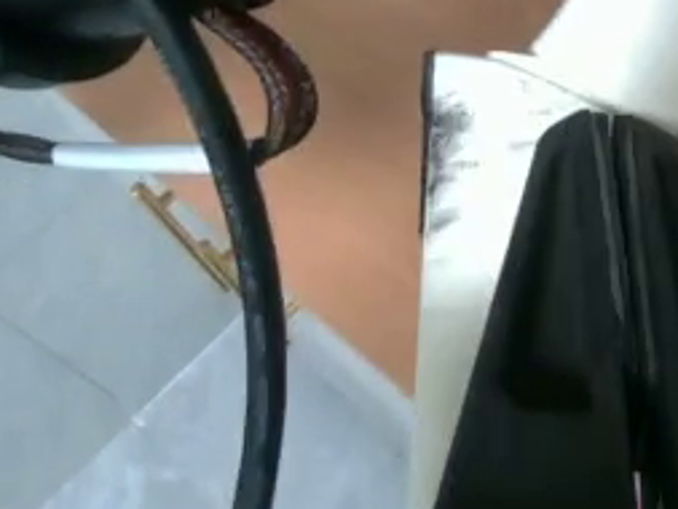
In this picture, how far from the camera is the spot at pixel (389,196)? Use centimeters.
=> 51.7
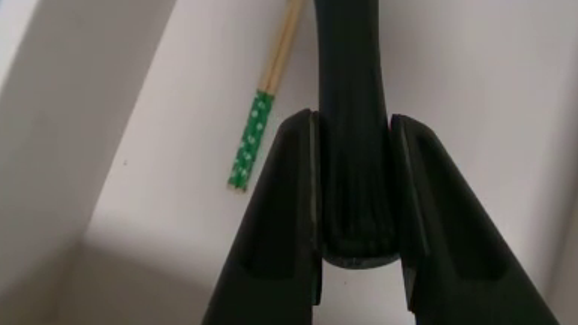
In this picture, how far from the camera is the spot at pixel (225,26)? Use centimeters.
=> 38.0
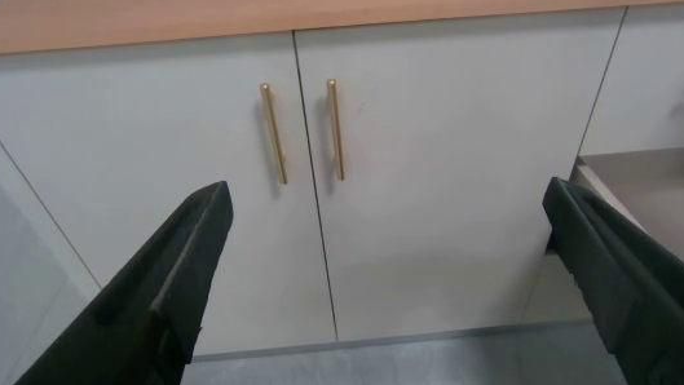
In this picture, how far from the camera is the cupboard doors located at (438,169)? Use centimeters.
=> 63.9
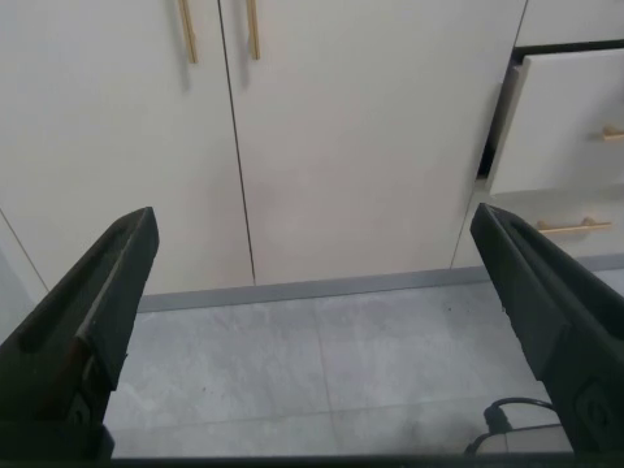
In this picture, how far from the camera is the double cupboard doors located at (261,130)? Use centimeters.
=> 65.0
